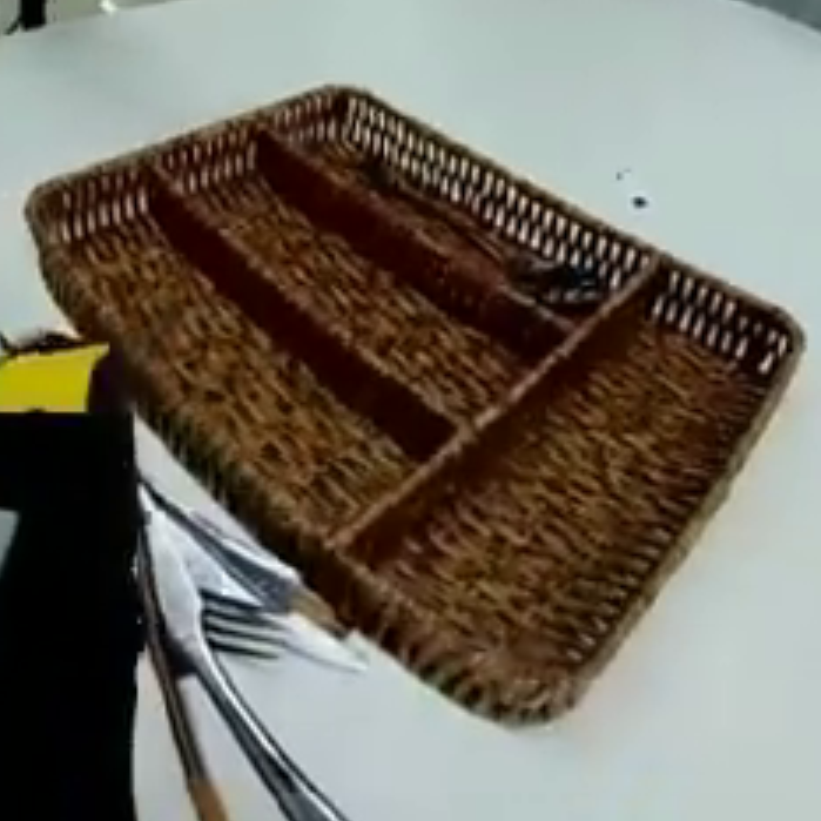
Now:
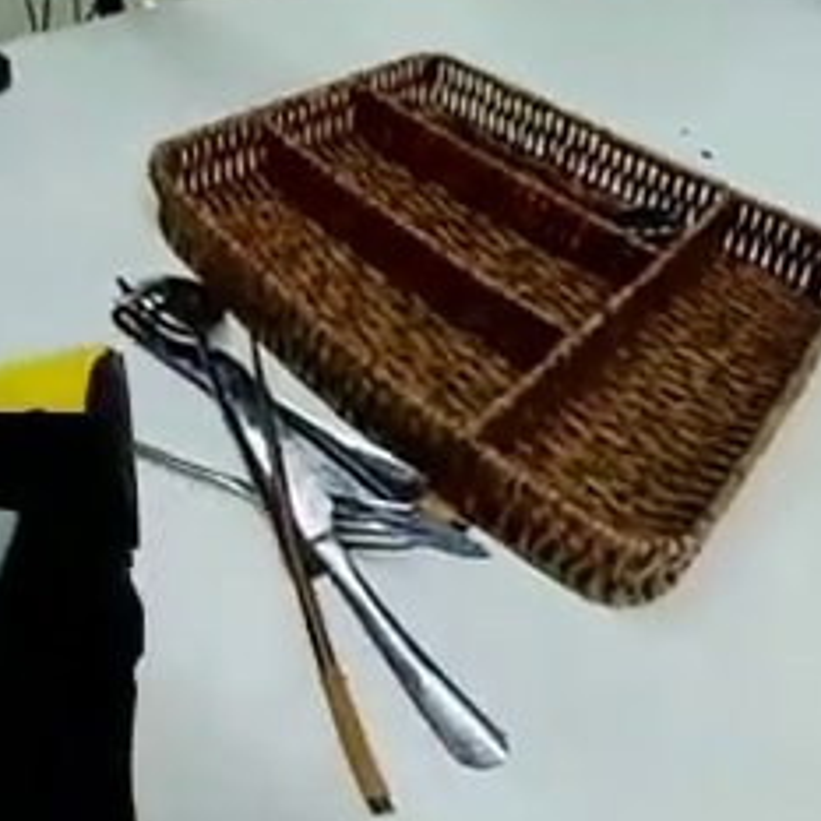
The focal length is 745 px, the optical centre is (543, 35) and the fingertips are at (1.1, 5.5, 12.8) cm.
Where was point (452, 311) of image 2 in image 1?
[342, 387]
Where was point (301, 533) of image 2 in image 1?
[167, 630]
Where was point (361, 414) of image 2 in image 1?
[234, 501]
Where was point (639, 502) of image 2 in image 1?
[538, 610]
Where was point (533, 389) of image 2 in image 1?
[419, 488]
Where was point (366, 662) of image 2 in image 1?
[236, 770]
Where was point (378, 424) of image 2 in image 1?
[251, 516]
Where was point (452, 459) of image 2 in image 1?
[323, 568]
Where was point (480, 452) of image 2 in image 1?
[350, 567]
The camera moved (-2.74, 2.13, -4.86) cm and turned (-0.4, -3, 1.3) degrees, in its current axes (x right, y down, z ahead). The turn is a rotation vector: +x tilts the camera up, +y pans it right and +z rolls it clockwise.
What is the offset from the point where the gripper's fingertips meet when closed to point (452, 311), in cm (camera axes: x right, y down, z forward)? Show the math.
Same point in image 1: (342, 387)
Lens distortion: too large to triangulate
Depth by eye ≈ 37.0 cm
Right of the camera ≈ -4.8 cm
Down from the camera ≈ 14.5 cm
Offset = (right, down, depth) − fingertips = (-4.8, 14.5, 37.0) − (1.1, 5.5, 12.8) = (-5.9, 9.0, 24.2) cm
Between the fingers? no
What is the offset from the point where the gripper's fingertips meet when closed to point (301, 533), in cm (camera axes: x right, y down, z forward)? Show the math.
Same point in image 1: (167, 630)
Lens distortion: too large to triangulate
Depth by eye ≈ 23.8 cm
Right of the camera ≈ -9.7 cm
Down from the camera ≈ 20.0 cm
Offset = (right, down, depth) − fingertips = (-9.7, 20.0, 23.8) − (1.1, 5.5, 12.8) = (-10.8, 14.5, 11.0) cm
Between the fingers? no
